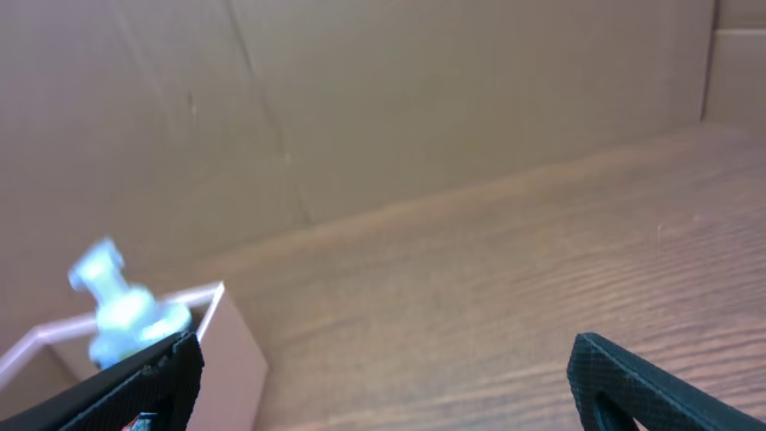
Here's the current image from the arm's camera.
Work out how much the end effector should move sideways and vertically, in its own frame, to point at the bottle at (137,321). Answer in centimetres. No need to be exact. Left: 19 cm, down: 13 cm.
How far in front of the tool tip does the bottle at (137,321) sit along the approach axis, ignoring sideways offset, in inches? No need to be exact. About 6 in.
